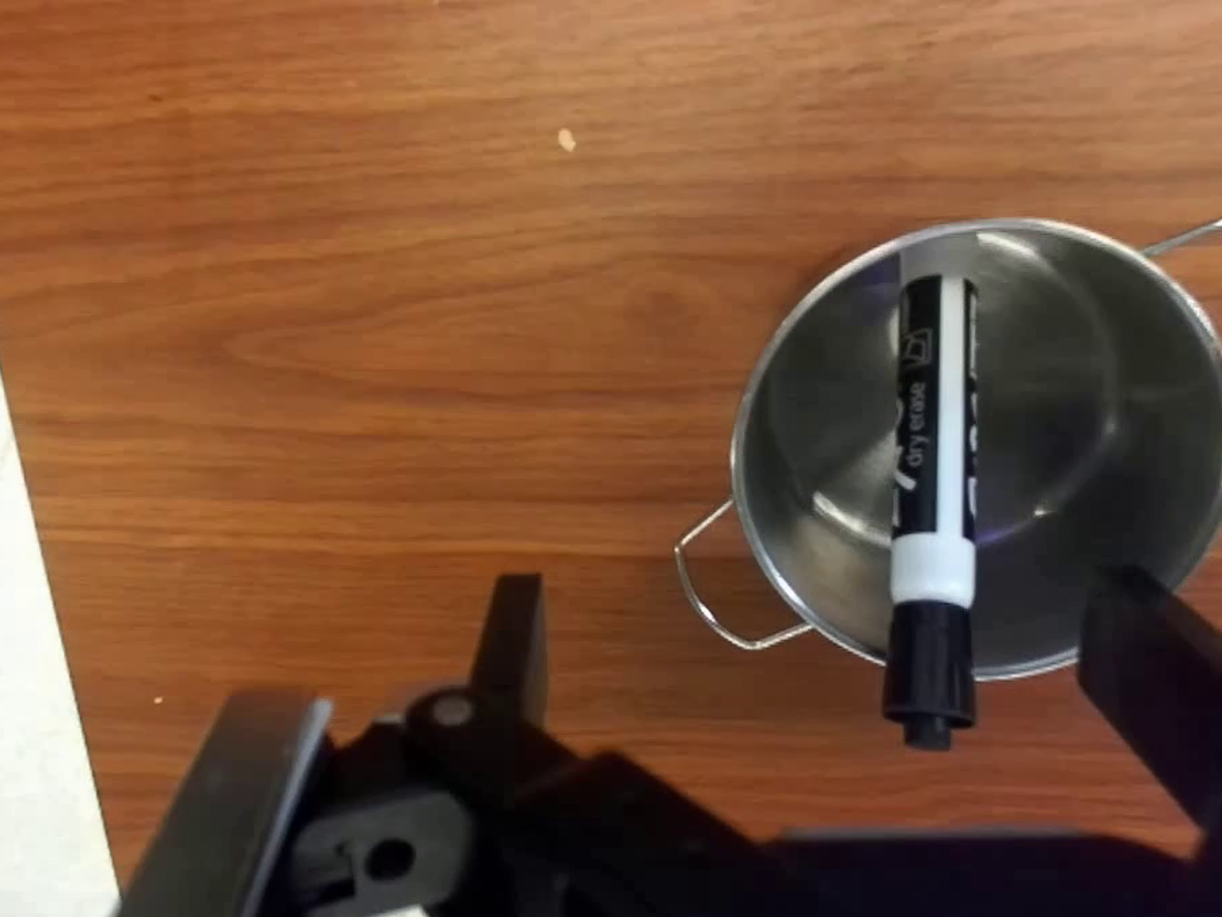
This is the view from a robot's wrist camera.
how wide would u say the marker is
0.016 m

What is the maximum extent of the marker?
0.109 m

